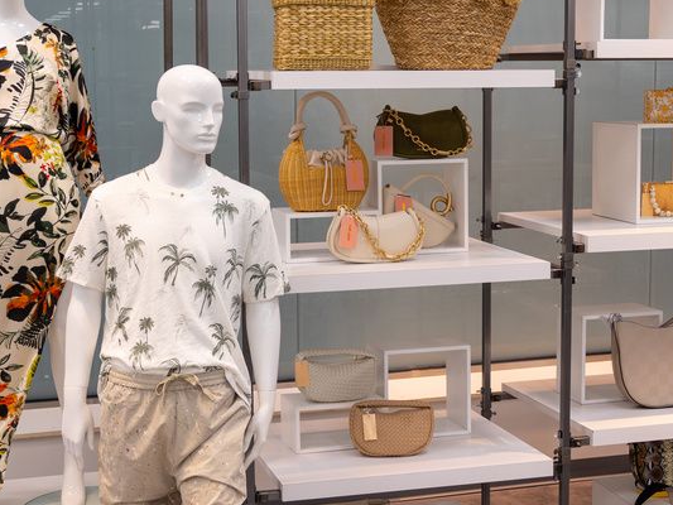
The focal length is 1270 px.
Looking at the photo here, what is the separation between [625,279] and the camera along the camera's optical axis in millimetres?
5479

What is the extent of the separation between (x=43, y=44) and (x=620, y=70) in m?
2.78

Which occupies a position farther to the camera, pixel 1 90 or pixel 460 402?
pixel 460 402

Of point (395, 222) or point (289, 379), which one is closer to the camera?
point (395, 222)

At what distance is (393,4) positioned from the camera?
3.43 metres

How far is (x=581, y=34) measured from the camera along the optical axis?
154 inches

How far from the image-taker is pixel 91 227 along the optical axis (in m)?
2.99

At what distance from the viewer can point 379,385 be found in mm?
3762

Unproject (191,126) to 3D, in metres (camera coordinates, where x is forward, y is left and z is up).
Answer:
(2.87, 0.33, 0.28)

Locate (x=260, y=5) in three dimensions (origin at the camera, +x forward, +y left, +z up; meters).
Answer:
(4.70, 0.28, 0.91)

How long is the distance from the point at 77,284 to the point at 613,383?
1961mm

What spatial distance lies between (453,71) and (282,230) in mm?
648

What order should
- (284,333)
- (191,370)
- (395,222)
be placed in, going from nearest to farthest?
(191,370) < (395,222) < (284,333)

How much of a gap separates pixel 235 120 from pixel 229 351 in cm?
186

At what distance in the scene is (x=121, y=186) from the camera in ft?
9.80

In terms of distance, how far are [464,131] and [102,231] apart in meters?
1.18

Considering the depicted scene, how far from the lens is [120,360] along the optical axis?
2982 mm

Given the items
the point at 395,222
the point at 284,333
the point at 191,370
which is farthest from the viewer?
the point at 284,333

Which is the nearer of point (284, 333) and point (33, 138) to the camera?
point (33, 138)

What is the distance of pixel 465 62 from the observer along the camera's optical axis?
3445mm

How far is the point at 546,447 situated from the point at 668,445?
4.43 ft

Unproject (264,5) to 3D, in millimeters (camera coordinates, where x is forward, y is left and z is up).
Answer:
(4699, 266, 911)

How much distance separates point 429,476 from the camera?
11.4ft
